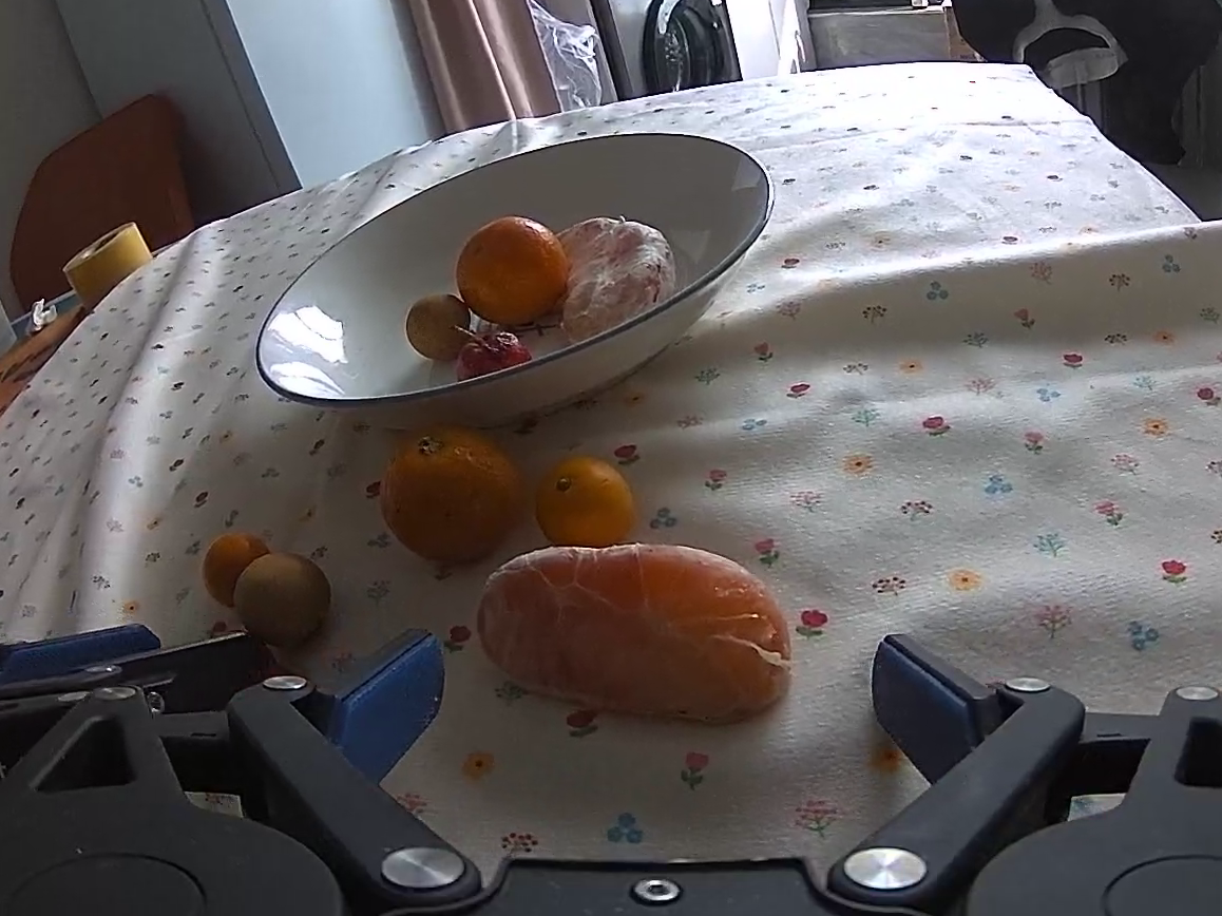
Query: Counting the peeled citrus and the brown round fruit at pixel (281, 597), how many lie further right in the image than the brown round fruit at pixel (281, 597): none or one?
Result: one
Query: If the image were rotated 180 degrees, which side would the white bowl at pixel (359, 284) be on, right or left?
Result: right
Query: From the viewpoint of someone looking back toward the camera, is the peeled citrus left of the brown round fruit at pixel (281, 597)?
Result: yes
